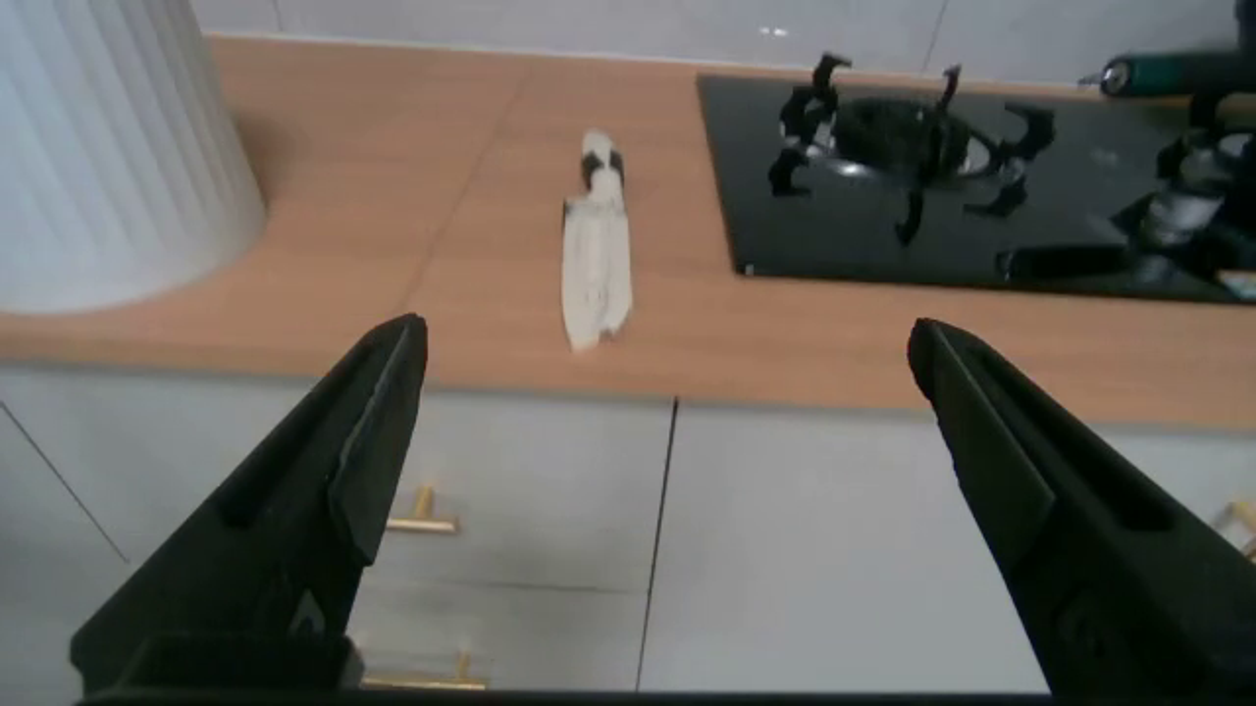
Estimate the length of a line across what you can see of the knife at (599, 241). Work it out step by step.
Physical size: about 3.9 cm
Edge pixels: (564, 241), (628, 241)
Size in pixels = 628 - 564 = 64 px
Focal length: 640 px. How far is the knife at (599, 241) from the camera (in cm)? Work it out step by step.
Depth = focal length * physical size / size in pixels = 640 * 3.9 / 64 = 39.0 cm
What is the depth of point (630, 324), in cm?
34.0
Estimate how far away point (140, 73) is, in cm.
31.6
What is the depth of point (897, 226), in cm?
42.8
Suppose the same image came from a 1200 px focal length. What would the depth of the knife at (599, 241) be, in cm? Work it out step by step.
Depth = focal length * physical size / size in pixels = 1200 * 3.9 / 64 = 73.1 cm
